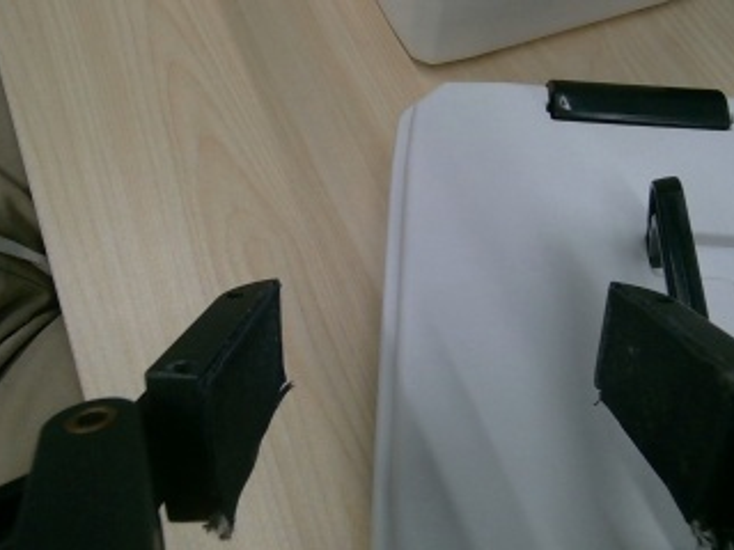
Roughly how far is the black latch at (638, 104) from the thin black handle at (677, 246) in the actual scene?
(1) 8.7 cm (2) 16.3 cm (3) 2.5 cm (4) 4.6 cm
Answer: 1
For my depth test, please say which of the black latch at (638, 104) and the thin black handle at (677, 246) is the farther object.
(1) the black latch (2) the thin black handle
Answer: 1
How far does the camera sit from the spot at pixel (473, 342)?
(1) 15.4 cm (2) 22.7 cm
Answer: 1
Range to the spot at pixel (157, 404)?
(1) 2.8 cm (2) 4.4 cm (3) 6.8 cm
Answer: 3
What distance separates the spot at pixel (209, 448) from the camera?
(1) 3.3 cm (2) 6.9 cm (3) 0.8 cm (4) 1.6 cm
Answer: 2
Taking 33 cm as the threshold, is the spot at pixel (604, 40) beyond it from the camera?
(1) No (2) Yes
Answer: 1
